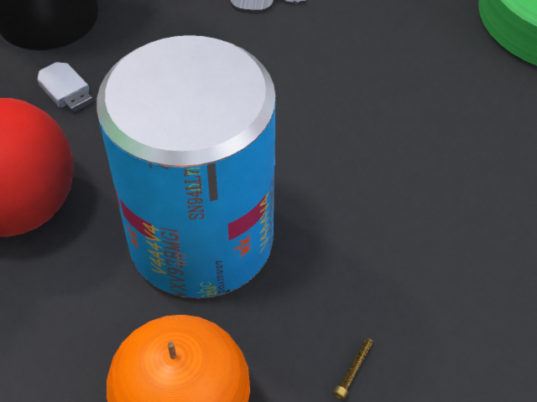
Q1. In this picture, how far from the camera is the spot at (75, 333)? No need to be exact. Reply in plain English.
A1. It's 16 inches away.

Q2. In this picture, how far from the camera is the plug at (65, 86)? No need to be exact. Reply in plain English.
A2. It's 19 inches away.

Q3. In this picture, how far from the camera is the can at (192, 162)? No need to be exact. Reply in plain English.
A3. It's 13 inches away.

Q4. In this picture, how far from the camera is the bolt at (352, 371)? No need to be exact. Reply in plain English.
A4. It's 15 inches away.

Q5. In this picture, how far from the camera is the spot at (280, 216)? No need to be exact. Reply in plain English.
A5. It's 17 inches away.

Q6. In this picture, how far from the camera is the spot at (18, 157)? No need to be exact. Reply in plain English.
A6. It's 15 inches away.

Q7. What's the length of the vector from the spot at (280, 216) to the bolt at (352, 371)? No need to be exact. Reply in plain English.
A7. 4 inches or so.

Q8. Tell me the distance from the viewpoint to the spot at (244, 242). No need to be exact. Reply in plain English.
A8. I'd say 15 inches.

